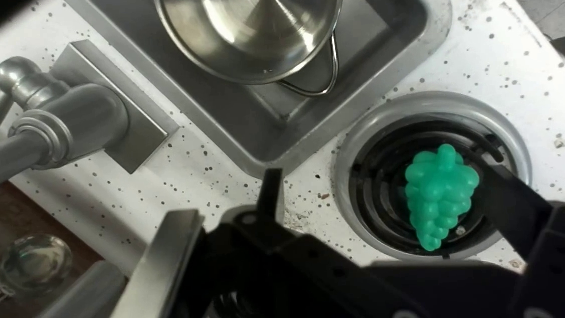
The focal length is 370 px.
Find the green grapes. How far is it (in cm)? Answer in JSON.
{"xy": [438, 192], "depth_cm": 20.6}
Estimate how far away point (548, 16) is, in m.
0.71
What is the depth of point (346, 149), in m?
0.25
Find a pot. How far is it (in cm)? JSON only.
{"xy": [250, 46], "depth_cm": 28.1}
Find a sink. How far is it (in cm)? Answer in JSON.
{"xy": [334, 119], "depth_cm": 25.4}
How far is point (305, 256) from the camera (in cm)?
8.9
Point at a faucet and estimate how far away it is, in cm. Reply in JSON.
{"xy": [74, 117], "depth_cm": 22.1}
